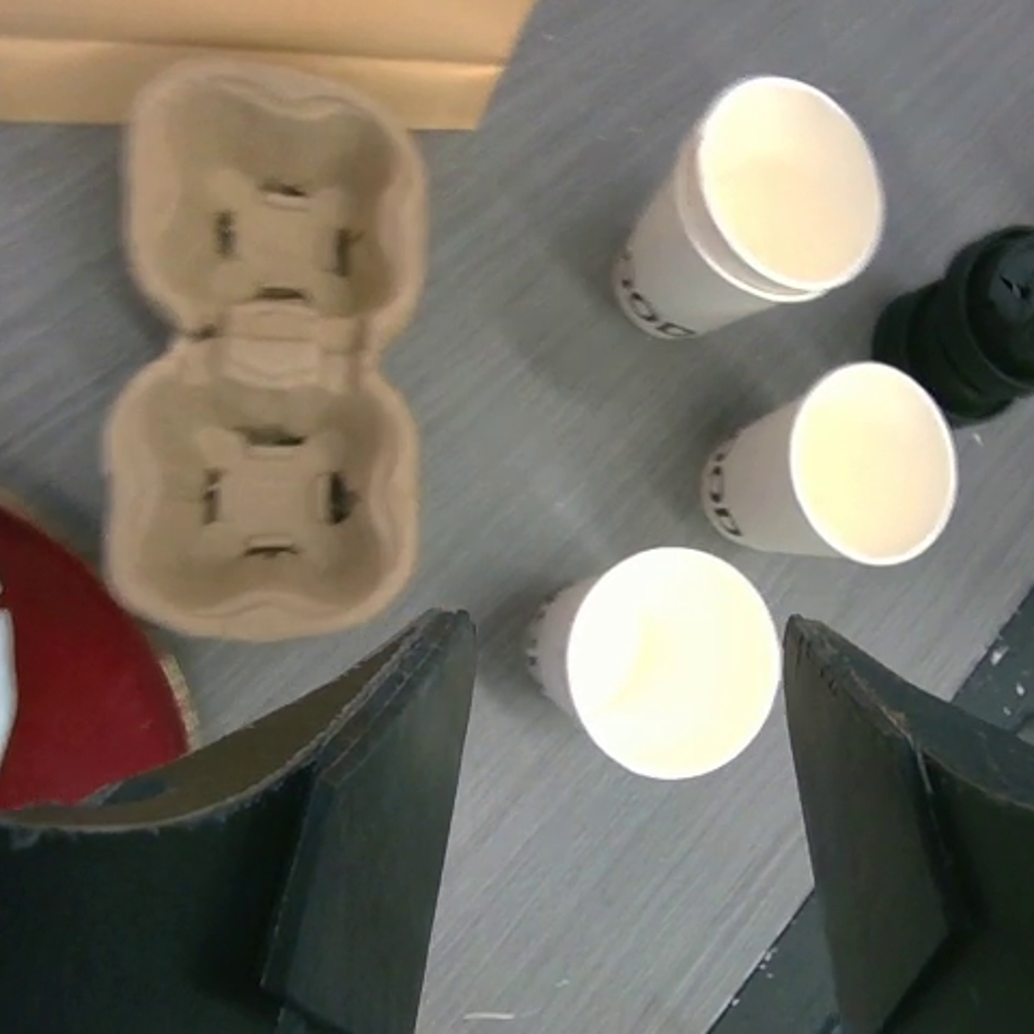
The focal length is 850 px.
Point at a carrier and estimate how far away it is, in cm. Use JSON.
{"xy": [266, 345], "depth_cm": 30.5}
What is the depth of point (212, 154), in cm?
33.1
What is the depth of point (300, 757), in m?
0.08
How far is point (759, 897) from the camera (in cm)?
45.1
